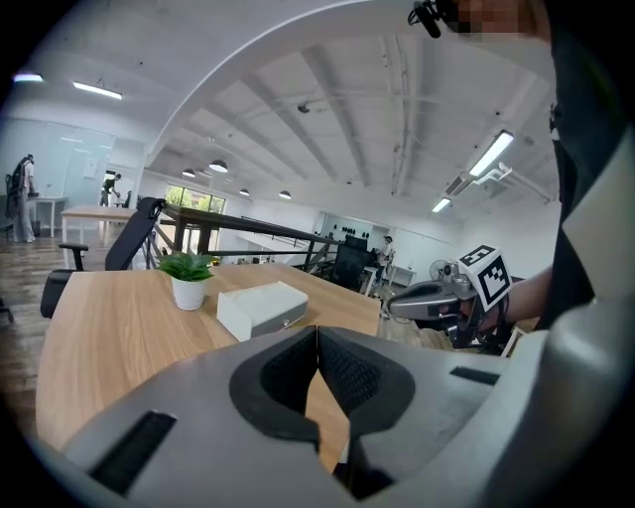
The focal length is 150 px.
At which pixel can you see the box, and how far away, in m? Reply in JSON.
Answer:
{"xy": [263, 307], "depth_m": 0.378}

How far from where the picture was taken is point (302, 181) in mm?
5948

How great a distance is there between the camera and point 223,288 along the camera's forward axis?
537 millimetres

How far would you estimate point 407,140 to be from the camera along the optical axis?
90.26 inches

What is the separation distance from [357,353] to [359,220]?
599.6cm

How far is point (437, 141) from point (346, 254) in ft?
9.820

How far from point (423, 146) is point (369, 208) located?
10.131 feet

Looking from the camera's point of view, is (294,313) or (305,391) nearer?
(305,391)

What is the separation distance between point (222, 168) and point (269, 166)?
2.514 m

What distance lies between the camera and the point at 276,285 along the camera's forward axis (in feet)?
1.763

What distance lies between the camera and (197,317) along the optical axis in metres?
0.335

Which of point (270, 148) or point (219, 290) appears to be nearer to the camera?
point (219, 290)

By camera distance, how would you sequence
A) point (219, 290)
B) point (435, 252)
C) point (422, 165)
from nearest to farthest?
point (219, 290) < point (422, 165) < point (435, 252)

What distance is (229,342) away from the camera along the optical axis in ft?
0.986

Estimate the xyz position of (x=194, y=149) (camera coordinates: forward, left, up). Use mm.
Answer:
(3737, 4306, 3766)

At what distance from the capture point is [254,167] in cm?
521.7

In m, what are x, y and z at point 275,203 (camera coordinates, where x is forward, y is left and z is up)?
(6.064, 1.781, 2.217)

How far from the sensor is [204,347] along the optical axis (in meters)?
0.256
